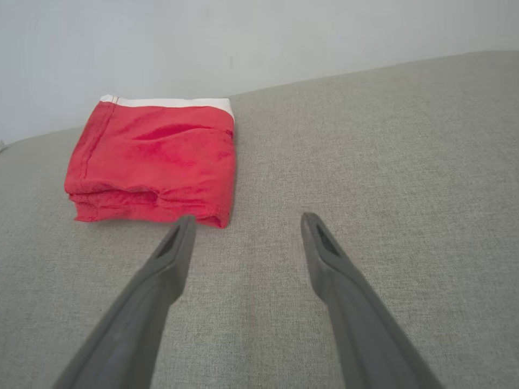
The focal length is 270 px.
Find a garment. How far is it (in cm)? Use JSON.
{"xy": [152, 166], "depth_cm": 23.9}
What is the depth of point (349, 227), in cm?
20.2
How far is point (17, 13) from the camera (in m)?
0.479
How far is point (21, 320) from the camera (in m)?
0.221
